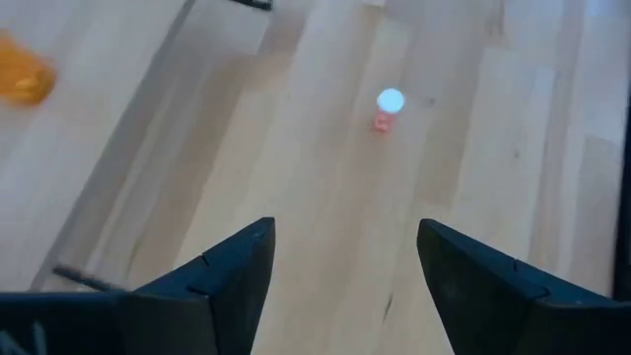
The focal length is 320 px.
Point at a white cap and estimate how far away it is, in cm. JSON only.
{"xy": [390, 100], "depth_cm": 34.1}
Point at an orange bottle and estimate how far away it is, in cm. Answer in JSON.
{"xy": [27, 73], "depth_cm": 22.9}
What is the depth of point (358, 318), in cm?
34.1
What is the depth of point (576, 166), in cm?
37.9
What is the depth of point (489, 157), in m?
0.383
